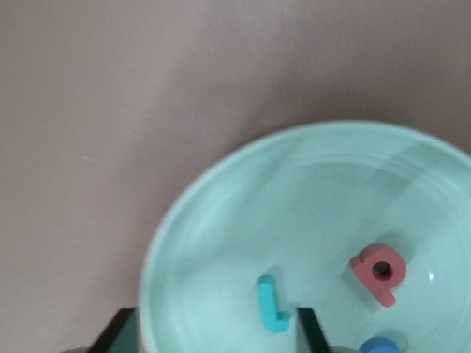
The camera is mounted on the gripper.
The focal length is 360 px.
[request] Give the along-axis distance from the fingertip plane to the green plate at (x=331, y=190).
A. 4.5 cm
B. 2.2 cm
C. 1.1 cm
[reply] B.
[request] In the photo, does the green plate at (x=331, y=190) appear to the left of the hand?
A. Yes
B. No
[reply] B.
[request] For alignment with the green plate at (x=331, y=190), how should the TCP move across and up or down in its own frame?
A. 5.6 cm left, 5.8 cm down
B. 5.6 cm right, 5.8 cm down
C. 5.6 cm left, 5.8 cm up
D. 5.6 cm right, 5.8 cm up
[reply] D.
